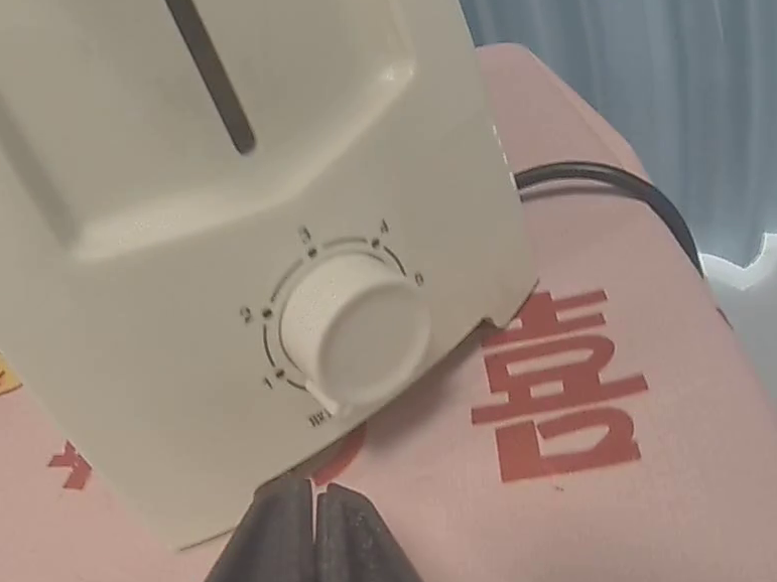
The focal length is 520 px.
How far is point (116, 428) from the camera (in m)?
0.097
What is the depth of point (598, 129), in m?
0.233
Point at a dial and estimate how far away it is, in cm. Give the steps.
Position in the image: (355, 333)
Edges: (298, 369), (413, 285)
Size in pixels = √((413 − 298)² + (369 − 285)²) = 142 px
Physical size ≈ 2.8 cm
Depth = focal length × physical size / size in pixels = 520 × 2.8 / 142 = 10.3 cm
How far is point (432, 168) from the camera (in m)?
0.113
